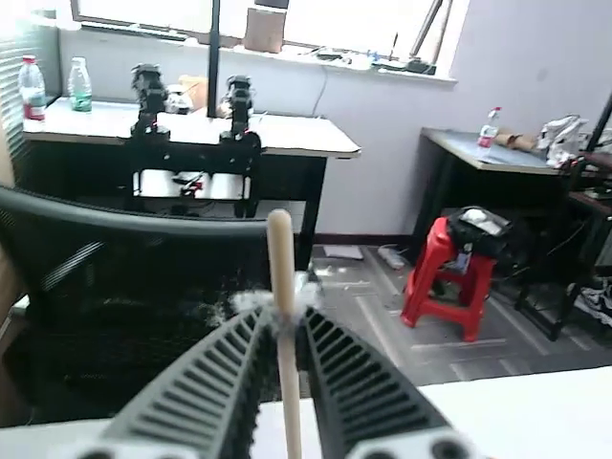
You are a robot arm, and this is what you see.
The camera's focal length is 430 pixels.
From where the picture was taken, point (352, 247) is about 2.39 m away.
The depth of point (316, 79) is 1.97 m.
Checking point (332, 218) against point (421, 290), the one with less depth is point (421, 290).
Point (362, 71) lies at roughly 1.99 m from the camera.
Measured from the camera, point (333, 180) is 2.22 m away.
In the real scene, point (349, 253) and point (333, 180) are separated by 0.41 m, point to point.
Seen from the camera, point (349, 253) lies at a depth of 2.32 m.
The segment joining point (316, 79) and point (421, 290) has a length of 1.04 m.
